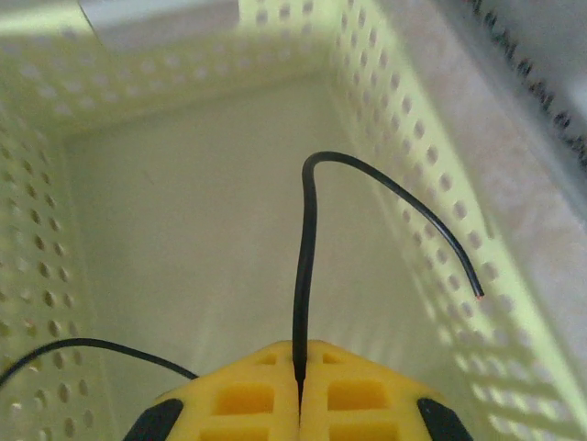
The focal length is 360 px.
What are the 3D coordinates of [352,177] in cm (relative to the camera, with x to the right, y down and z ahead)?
(3.9, -3.1, 24.0)

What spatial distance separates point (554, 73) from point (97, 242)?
0.377m

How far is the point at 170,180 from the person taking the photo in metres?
0.233

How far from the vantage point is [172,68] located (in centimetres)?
22.3

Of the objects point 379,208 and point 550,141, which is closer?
point 379,208

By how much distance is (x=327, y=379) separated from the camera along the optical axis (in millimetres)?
71

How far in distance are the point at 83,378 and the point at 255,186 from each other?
0.142 meters

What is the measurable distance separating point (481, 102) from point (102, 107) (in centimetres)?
26.9

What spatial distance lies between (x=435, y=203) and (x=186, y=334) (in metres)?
0.154

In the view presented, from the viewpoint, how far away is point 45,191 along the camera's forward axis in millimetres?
202

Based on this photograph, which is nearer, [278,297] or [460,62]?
[278,297]

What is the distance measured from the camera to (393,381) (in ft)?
0.228

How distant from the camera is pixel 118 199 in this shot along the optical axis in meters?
0.227

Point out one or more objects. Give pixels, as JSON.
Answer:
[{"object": "black cable", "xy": [302, 257]}]

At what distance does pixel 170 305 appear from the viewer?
0.688 ft

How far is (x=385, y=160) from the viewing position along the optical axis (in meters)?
0.218

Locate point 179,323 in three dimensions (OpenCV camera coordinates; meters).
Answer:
(-0.066, 0.057, 0.207)

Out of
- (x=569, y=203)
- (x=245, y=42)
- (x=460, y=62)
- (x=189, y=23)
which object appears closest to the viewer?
(x=189, y=23)
